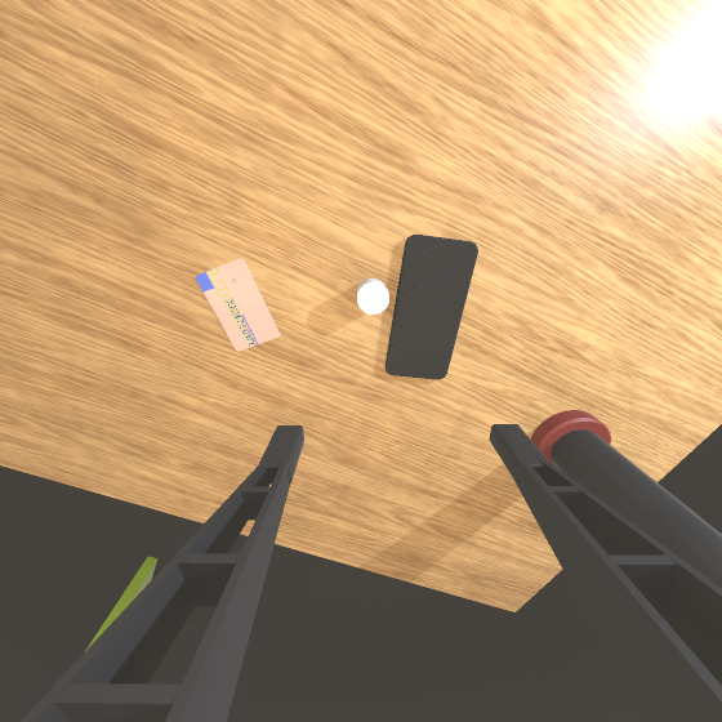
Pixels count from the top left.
(1) farther from camera: the cap at 373,297 or the surface at 566,369? Reply in plain English.
Solution: Seen from the camera, of the cap at 373,297 and the surface at 566,369 the further one is the surface at 566,369.
(2) what depth is the card at 239,304 at
Reply in plain English.
Solution: The z-distance from the camera to the card at 239,304 is 0.300 m.
(3) Tell which is farther away: the surface at 396,165 or the surface at 600,388. Reply in plain English.
Solution: In terms of distance to the camera, between the surface at 396,165 and the surface at 600,388 the larger belongs to the surface at 600,388.
